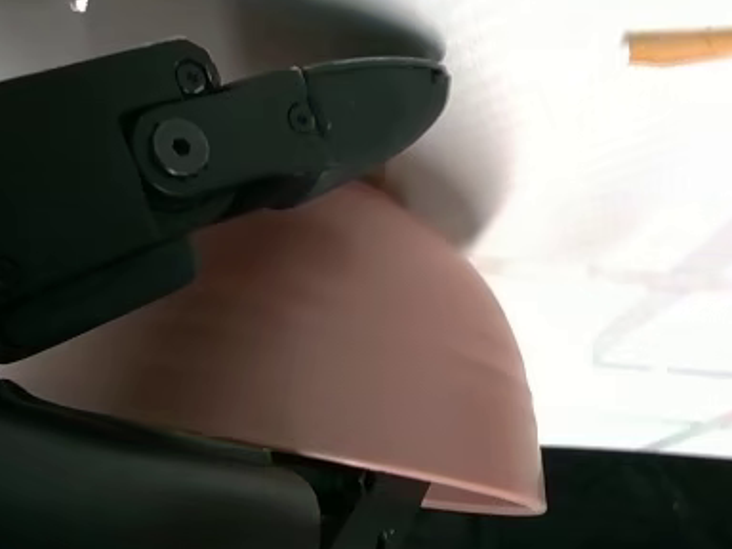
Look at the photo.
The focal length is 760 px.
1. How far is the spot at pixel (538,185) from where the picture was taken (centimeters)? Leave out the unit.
17.4
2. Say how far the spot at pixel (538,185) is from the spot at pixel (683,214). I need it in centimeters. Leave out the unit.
4.0
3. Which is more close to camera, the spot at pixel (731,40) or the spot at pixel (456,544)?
spot at pixel (731,40)
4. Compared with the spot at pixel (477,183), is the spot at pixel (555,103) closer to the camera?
Yes.
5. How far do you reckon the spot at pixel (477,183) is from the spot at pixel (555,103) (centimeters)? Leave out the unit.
3.1
